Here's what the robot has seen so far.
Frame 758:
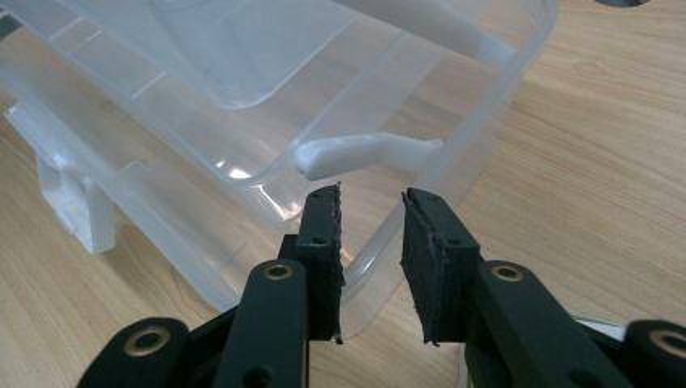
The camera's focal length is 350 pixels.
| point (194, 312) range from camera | 0.205 m |
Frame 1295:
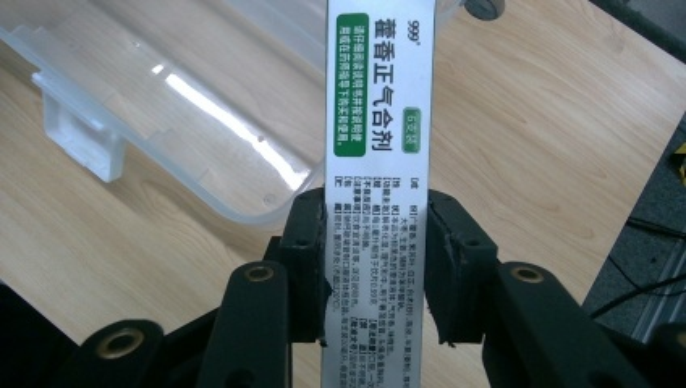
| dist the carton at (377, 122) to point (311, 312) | 0.051 m |
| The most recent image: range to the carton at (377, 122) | 0.094 m |
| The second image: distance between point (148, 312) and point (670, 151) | 1.396 m |
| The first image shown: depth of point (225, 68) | 0.307 m |
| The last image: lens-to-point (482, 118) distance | 0.364 m |
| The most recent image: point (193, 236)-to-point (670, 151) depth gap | 0.737 m |
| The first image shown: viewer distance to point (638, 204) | 0.199 m |
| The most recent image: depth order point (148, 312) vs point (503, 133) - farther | point (503, 133) |
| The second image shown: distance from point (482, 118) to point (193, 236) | 0.306 m |
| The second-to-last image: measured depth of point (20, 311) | 0.222 m |
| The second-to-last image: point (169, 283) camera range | 0.217 m |
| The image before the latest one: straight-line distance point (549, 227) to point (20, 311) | 0.329 m |
